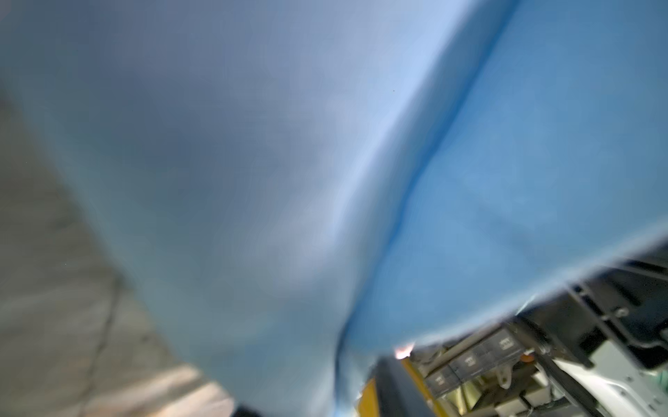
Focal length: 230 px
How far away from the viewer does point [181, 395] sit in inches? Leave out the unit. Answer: 2.7
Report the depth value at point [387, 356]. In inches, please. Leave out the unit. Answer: 3.2
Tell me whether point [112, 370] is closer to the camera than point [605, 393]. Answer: Yes.
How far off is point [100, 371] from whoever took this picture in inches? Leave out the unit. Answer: 1.7
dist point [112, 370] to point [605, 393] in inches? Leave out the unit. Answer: 18.1
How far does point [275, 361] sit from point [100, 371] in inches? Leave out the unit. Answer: 1.7
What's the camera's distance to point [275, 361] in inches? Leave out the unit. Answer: 2.9
